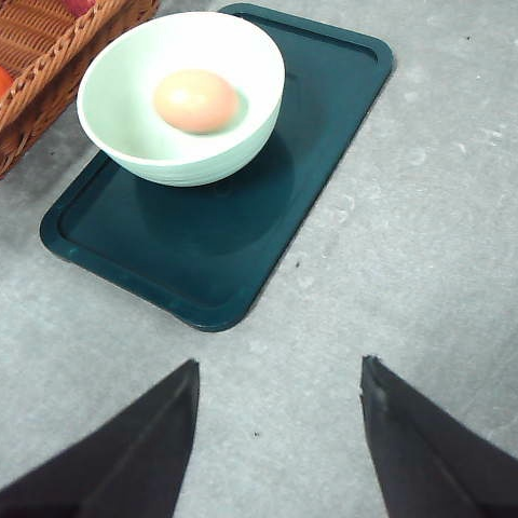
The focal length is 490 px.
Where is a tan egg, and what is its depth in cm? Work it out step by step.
Pixel: (195, 101)
Edge pixels: (160, 83), (232, 118)
Size in pixels = √((232 − 160)² + (118 − 83)²) = 80 px
Actual size ≈ 5.4 cm
Depth = focal length × actual size / size in pixels = 490 × 5.4 / 80 = 33.1 cm
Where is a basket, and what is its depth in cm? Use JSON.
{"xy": [46, 81], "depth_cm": 33.8}
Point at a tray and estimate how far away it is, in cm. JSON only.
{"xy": [195, 250], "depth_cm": 32.3}
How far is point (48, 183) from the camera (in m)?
0.365
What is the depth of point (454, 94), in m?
0.365
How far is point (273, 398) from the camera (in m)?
0.278
